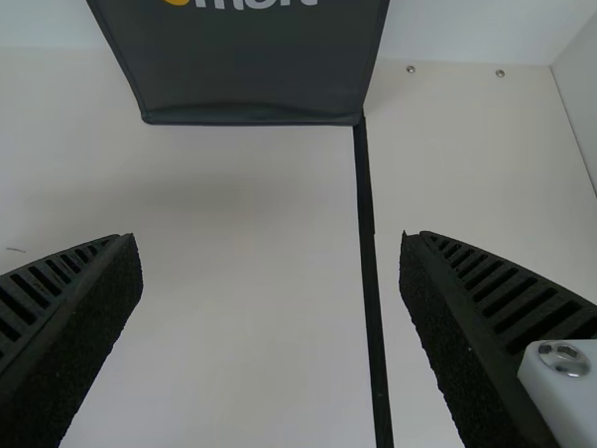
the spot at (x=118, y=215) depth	18.4 in
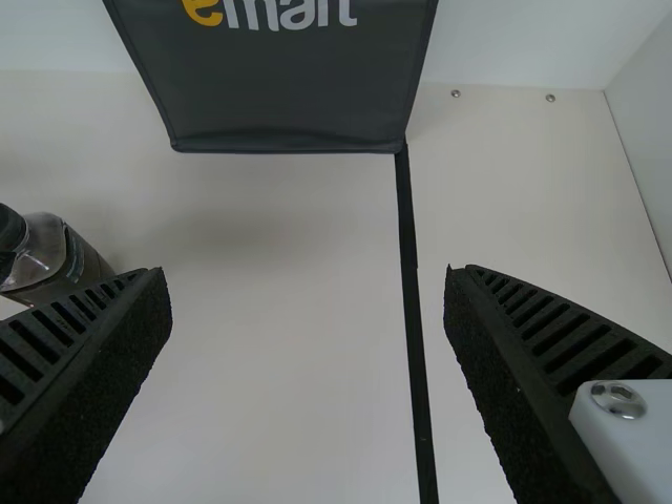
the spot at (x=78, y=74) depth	22.6 in
